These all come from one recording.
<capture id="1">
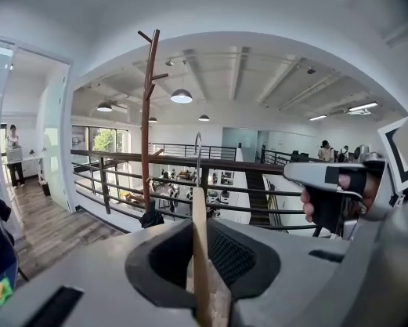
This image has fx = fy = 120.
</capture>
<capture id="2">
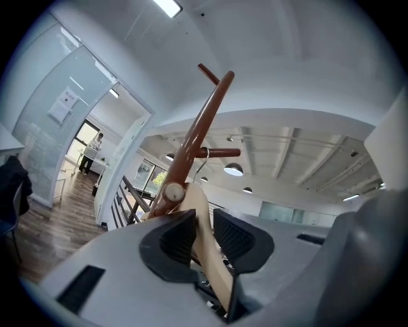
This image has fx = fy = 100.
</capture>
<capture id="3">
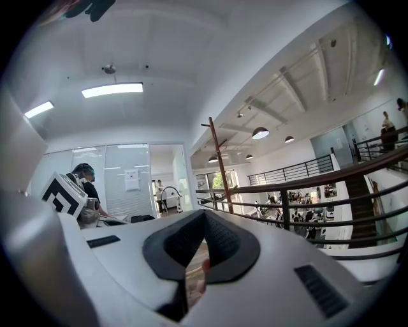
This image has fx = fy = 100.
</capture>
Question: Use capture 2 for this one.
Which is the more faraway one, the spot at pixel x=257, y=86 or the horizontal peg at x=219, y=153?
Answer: Depth comparison of the spot at pixel x=257, y=86 and the horizontal peg at x=219, y=153: the farther is the spot at pixel x=257, y=86.

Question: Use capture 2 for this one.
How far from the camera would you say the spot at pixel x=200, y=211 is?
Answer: Measured from the camera, the spot at pixel x=200, y=211 is 0.11 m away.

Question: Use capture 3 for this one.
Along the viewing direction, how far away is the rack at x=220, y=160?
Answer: The range from the camera to the rack at x=220, y=160 is 0.78 m.

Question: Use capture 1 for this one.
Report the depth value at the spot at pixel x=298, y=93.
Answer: The distance between the lens and the spot at pixel x=298, y=93 is 3.96 m.

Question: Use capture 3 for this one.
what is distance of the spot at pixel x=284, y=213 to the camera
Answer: The camera is separated from the spot at pixel x=284, y=213 by 0.72 m.

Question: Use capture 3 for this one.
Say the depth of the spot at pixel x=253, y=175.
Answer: The spot at pixel x=253, y=175 has a depth from the camera of 6.92 m.

